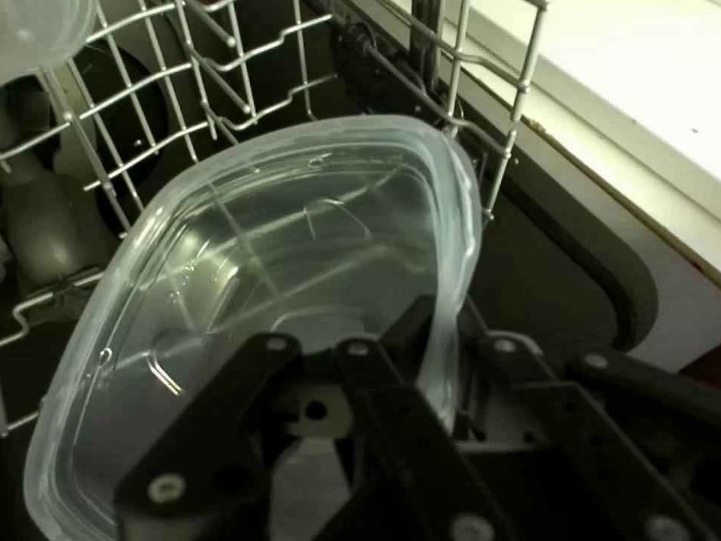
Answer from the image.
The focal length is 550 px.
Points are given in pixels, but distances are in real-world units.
The straight-line distance between pixel (685, 297) and pixel (9, 150) is 390 mm.
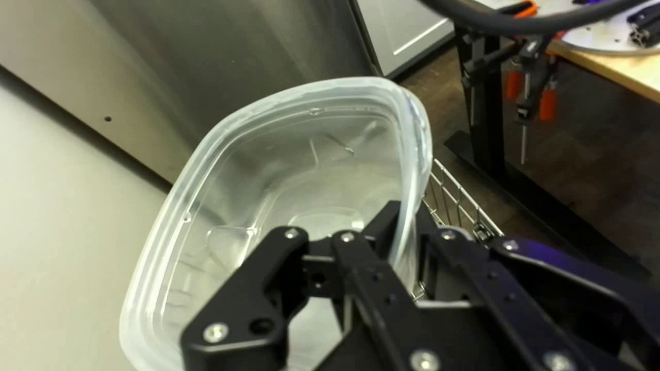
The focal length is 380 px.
The straight-line distance between pixel (620, 56) and pixel (556, 140) is 950 mm.
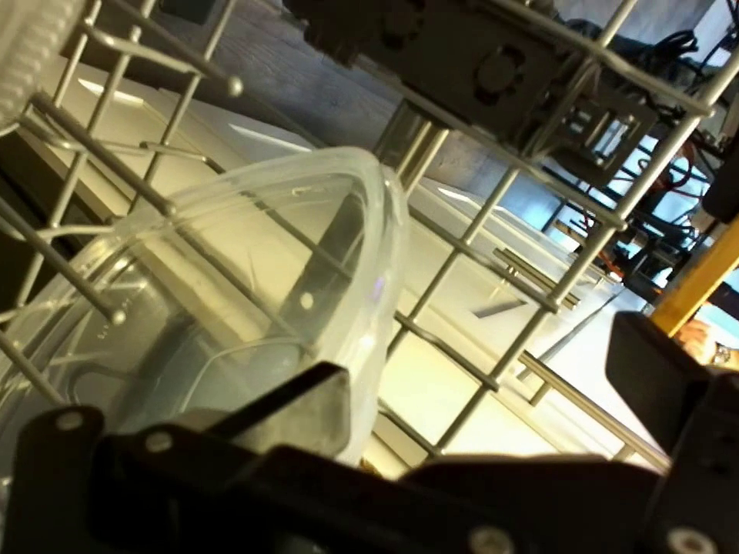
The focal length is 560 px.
The straight-line distance between pixel (21, 492) and pixel (305, 452) is 43 mm.
